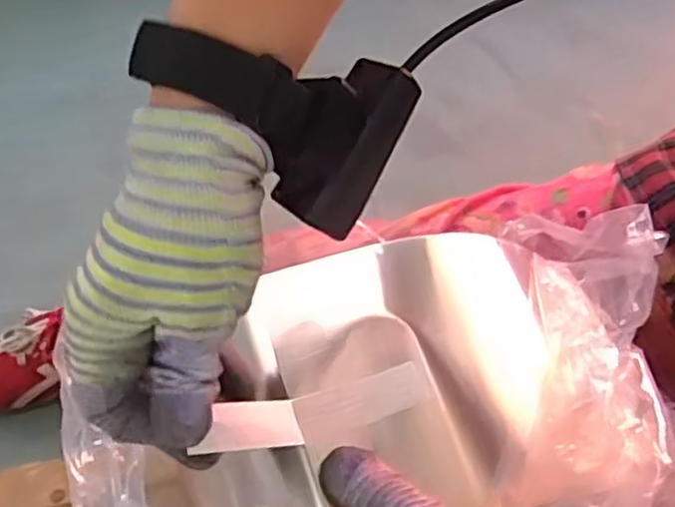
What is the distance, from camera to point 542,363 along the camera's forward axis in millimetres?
332

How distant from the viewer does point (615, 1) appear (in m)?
1.58

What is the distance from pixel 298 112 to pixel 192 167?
46 millimetres

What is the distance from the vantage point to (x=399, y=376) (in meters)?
0.30

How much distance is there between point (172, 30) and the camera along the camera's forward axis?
0.785 ft

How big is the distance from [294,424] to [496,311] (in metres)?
0.12

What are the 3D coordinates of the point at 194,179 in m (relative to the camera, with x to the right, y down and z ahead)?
(-0.048, -0.025, 0.235)

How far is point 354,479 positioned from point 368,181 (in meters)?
0.12

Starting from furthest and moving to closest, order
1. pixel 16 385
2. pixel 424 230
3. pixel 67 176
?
pixel 67 176
pixel 16 385
pixel 424 230

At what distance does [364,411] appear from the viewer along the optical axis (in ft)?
0.97

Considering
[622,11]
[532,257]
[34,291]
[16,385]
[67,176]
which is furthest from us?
[622,11]

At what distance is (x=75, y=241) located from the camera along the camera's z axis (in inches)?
38.47

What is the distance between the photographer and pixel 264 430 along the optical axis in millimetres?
282

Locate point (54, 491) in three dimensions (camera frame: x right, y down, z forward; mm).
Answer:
(-211, 178, 521)

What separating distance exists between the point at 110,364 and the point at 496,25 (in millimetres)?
1457

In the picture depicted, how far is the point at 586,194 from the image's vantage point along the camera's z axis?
45.4cm

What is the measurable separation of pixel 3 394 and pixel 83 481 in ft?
1.53

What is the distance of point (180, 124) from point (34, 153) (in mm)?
965

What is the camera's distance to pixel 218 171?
0.24 meters

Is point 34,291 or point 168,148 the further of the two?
point 34,291

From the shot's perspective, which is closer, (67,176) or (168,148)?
(168,148)

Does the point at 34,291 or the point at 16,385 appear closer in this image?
the point at 16,385

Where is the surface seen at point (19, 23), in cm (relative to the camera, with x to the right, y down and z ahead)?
(-60.4, -43.6, 132.4)
